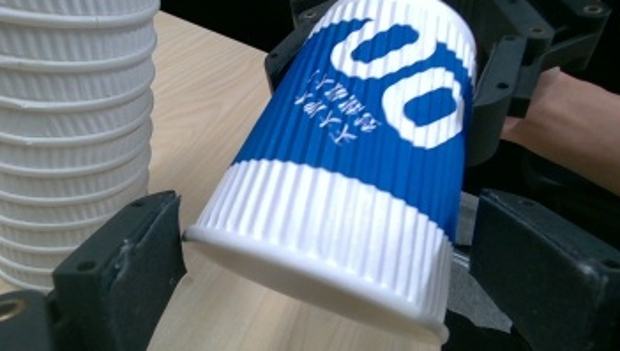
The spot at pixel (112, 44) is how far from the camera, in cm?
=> The camera is 13.4 cm from the spot at pixel (112, 44).
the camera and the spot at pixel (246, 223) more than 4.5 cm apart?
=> yes
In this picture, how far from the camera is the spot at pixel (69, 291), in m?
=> Roughly 0.060 m.
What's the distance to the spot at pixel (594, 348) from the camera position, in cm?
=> I'd estimate 6.7 cm.
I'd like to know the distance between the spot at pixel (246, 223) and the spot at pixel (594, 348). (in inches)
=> Just about 2.6 in.
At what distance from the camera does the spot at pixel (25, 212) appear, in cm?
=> The camera is 15.2 cm from the spot at pixel (25, 212).
